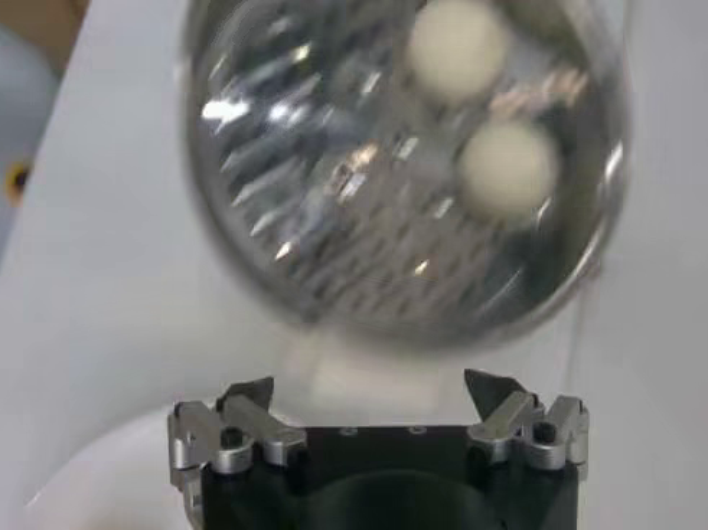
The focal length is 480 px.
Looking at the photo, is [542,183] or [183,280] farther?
[183,280]

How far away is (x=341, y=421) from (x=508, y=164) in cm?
29.1

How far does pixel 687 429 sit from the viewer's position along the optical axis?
589 millimetres

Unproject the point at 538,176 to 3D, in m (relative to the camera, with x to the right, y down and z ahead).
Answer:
(0.129, -0.062, 0.334)

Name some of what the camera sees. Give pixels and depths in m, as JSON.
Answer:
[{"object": "pot", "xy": [317, 173], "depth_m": 0.336}]

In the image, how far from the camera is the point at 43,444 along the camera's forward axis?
398 millimetres

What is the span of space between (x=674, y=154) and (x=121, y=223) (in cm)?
66.6

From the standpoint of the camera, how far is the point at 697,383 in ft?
1.971

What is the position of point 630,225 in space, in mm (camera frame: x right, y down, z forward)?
(345, -49, 592)

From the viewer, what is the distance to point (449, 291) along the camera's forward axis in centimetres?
35.9

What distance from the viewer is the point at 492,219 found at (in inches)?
14.27

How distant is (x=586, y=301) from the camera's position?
0.566m

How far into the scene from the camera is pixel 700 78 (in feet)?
2.068

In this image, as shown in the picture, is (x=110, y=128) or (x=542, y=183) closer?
(x=542, y=183)

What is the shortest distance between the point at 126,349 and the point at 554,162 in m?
0.389

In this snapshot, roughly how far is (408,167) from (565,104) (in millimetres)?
129

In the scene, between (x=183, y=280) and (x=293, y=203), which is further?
(x=183, y=280)

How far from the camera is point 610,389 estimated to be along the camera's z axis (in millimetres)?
565
